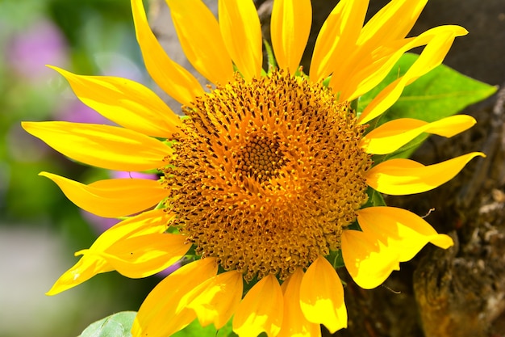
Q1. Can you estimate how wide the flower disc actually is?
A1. ~9.4cm

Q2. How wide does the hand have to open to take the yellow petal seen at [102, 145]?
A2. ~2.0cm

